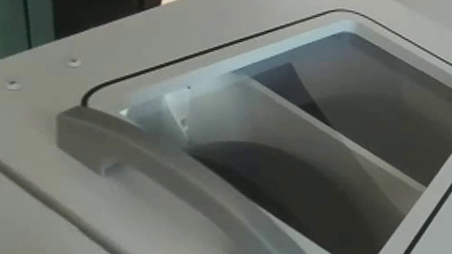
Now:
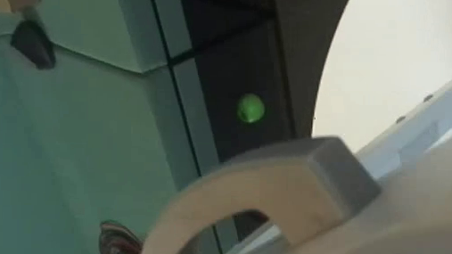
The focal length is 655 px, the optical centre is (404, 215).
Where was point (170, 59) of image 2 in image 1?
out of view
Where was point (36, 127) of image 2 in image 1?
out of view
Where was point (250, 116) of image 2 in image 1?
out of view
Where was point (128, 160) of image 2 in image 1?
out of view
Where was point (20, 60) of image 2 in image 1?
out of view
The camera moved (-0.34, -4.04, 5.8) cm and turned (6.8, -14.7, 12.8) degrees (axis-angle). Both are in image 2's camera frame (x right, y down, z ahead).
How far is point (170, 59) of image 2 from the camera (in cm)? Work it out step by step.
Match in image 1: out of view, so can't triangulate
Depth by eye ~ 146.9 cm
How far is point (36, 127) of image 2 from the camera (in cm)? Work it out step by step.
Match in image 1: out of view, so can't triangulate
Depth by eye ~ 181.8 cm
